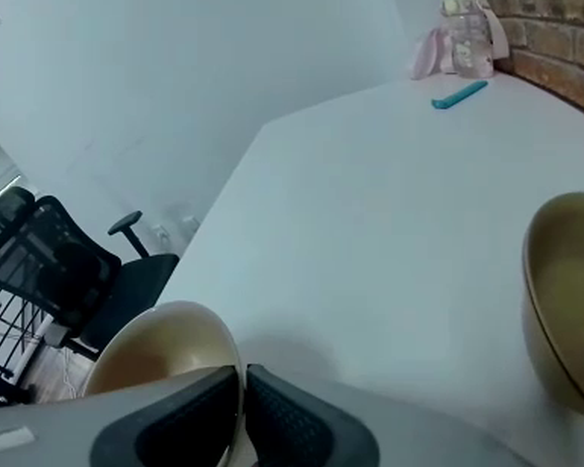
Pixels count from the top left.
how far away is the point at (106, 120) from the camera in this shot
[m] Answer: Depth: 0.790 metres.
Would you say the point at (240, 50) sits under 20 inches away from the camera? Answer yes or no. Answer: No.
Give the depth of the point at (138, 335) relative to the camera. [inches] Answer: Close to 4.7 inches.
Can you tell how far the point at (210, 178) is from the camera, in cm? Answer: I'd estimate 97.9 centimetres.
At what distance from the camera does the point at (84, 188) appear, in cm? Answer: 109.6 centimetres.
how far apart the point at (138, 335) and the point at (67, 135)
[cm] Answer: I'd say 144.9 centimetres.
